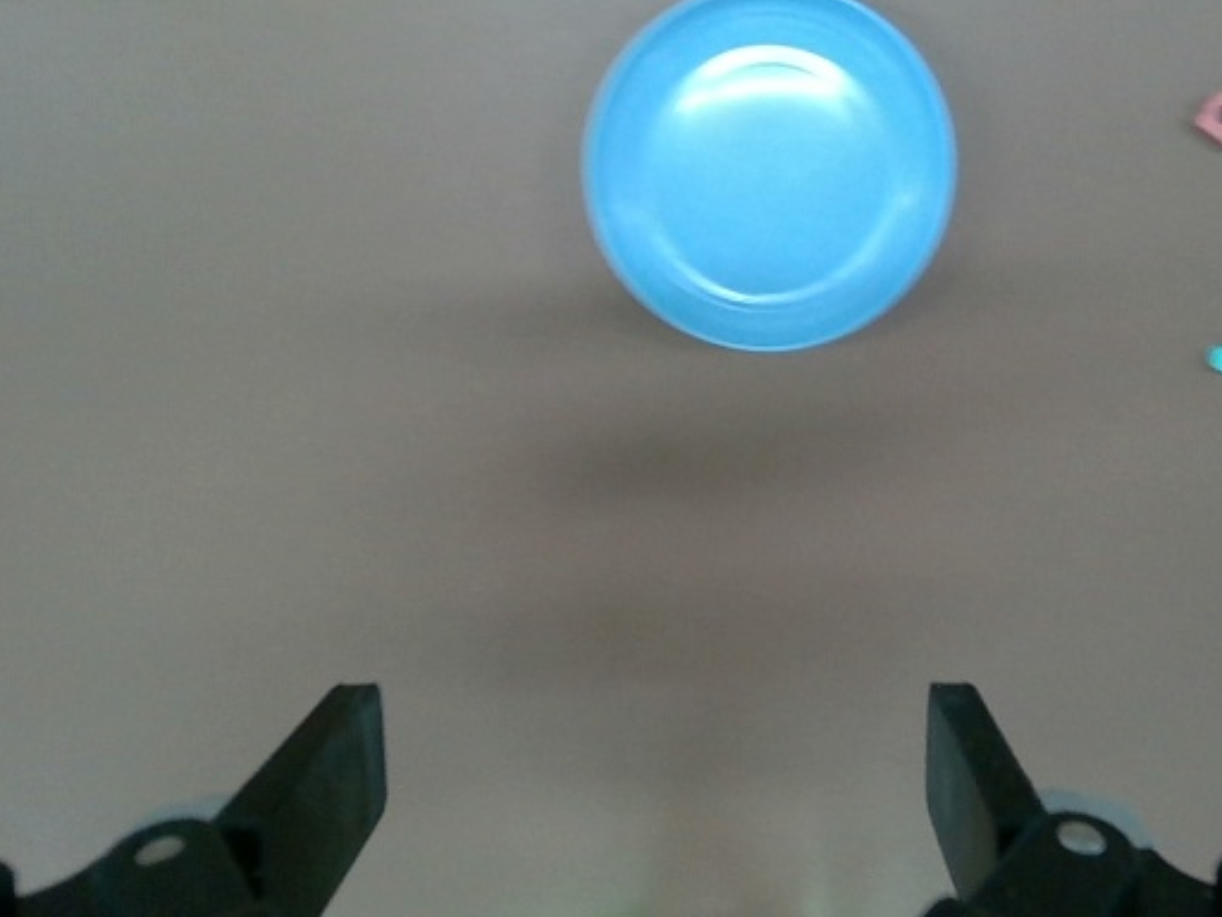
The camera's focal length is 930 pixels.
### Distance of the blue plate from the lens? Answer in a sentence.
The blue plate is at a depth of 51.6 cm.

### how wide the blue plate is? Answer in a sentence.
For the blue plate, the width is 19.8 cm.

